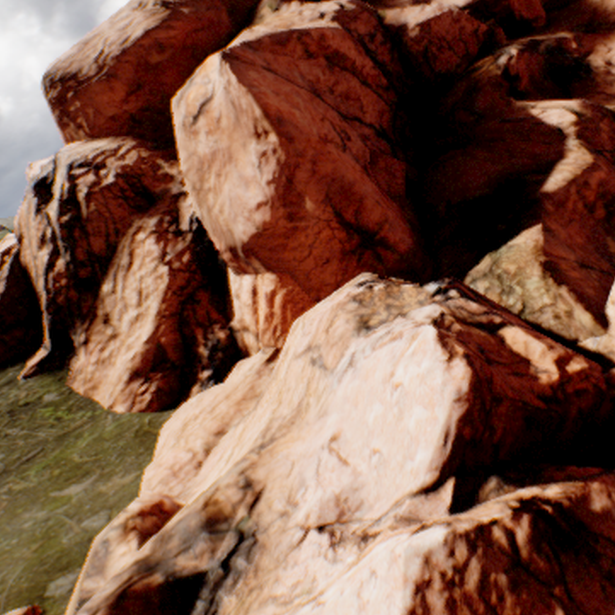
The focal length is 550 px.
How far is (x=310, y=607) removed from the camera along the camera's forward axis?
9886mm

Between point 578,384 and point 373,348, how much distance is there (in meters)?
4.66

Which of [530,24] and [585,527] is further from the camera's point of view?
[530,24]

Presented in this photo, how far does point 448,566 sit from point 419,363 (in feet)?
12.4

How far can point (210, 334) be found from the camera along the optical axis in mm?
28804

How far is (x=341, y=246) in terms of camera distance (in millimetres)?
21719

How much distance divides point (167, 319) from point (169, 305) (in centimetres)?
68

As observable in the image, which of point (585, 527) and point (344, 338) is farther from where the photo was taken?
point (344, 338)

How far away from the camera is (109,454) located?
27.1 metres

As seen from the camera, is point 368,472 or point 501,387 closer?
point 501,387

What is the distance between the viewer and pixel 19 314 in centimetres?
3877

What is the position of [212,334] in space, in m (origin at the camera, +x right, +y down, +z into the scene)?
(-4.53, 1.09, 28.77)

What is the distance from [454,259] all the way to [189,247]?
1494 centimetres

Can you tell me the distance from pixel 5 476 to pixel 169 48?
23.6 metres

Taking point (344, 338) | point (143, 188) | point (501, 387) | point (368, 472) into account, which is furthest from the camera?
point (143, 188)

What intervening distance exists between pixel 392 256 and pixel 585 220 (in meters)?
7.80

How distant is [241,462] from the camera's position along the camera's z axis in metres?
14.9

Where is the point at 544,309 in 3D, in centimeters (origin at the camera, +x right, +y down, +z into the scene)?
(749, 5, 1658)

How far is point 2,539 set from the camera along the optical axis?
22.9 metres

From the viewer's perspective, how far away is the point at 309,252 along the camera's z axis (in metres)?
22.4

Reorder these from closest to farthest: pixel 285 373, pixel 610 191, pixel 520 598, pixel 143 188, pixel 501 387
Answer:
pixel 520 598
pixel 501 387
pixel 285 373
pixel 610 191
pixel 143 188

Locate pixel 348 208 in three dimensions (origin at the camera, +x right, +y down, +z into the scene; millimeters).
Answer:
(1627, -3941, 21090)

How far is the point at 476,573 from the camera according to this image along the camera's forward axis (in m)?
8.26
